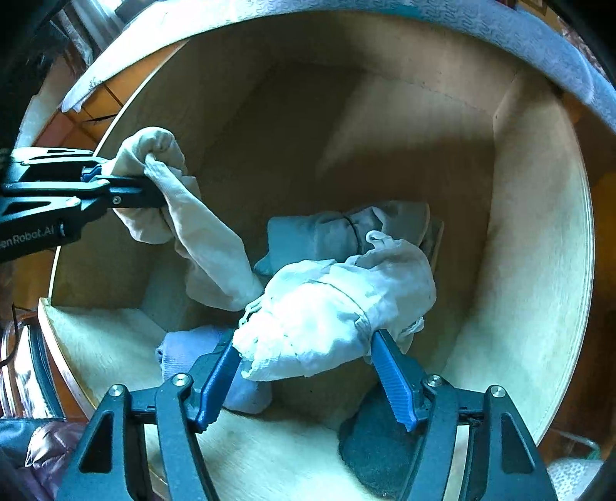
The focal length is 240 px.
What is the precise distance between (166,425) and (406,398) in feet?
0.263

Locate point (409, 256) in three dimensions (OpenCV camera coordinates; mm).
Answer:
(65, -5, 138)

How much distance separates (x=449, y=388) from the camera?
0.216 feet

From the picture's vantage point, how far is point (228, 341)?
104 millimetres

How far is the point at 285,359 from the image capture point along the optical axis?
105 millimetres

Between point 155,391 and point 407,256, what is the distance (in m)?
0.149

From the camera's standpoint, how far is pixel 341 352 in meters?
0.111

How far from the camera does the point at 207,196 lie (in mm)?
293

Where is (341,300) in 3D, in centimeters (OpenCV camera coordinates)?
(1.9, 1.8, 11.7)

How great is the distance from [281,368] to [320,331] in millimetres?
26

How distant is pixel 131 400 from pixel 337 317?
101mm

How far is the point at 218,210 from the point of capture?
11.29 inches

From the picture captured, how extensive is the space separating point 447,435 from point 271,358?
0.082 m

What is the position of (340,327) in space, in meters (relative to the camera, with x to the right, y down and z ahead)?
(0.018, 0.031, 0.113)

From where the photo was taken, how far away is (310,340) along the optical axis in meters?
0.108

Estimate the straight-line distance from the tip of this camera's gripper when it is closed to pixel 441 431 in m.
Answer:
0.091

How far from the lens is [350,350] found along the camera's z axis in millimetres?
113

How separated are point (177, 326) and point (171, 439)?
0.897ft

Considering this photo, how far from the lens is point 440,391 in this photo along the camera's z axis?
66 mm
